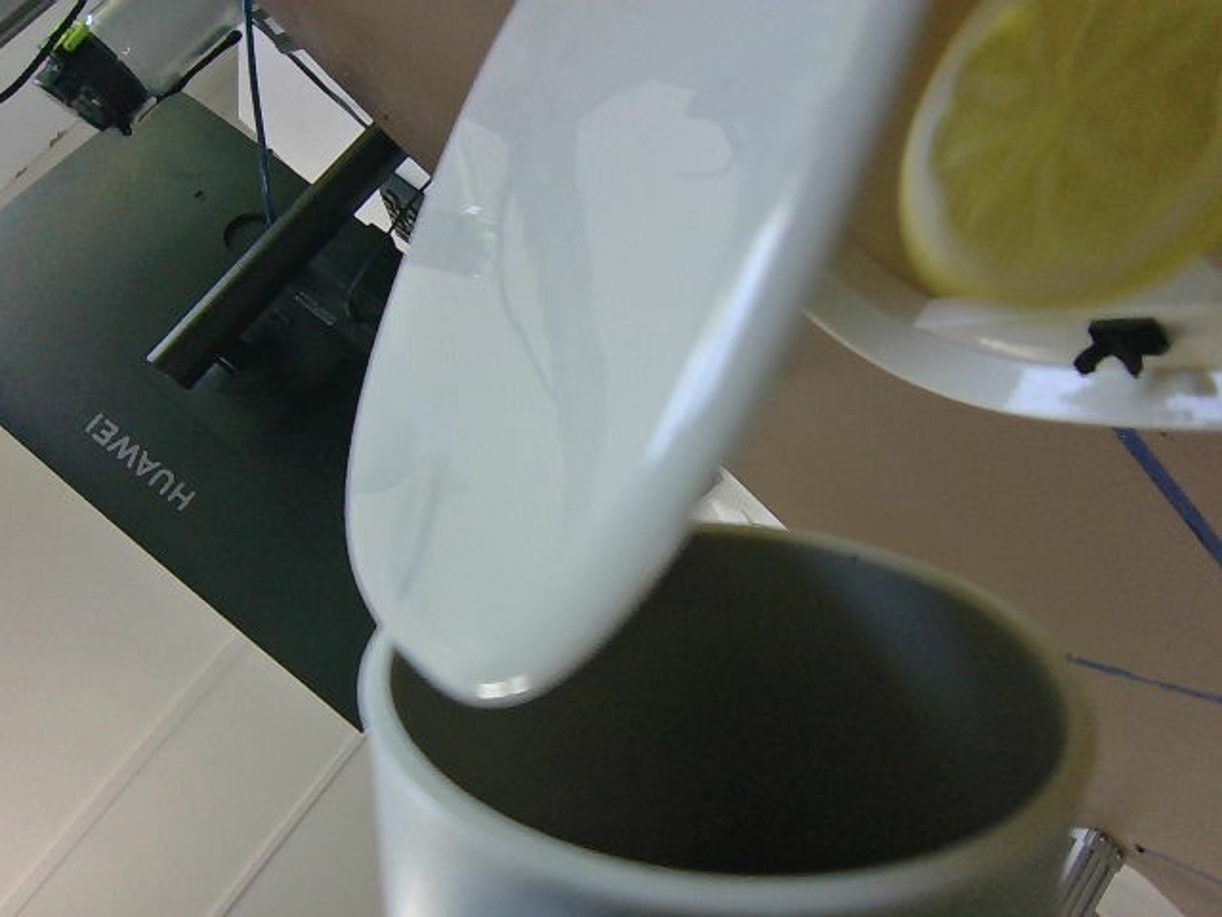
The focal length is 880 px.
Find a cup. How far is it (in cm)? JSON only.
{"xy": [821, 730], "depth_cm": 14.4}
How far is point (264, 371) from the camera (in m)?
0.719
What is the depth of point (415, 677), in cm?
13.1
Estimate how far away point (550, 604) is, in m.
0.119
